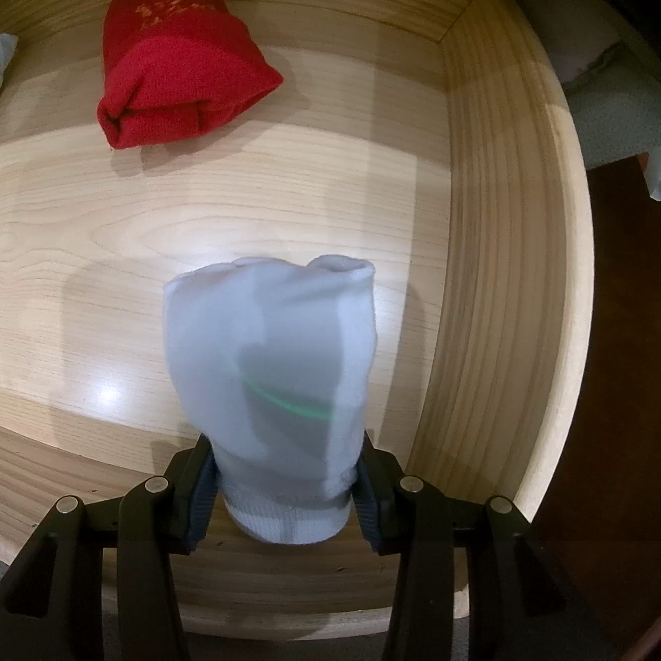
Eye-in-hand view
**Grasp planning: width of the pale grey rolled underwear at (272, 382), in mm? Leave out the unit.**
54

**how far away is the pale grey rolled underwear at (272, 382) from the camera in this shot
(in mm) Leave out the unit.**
78

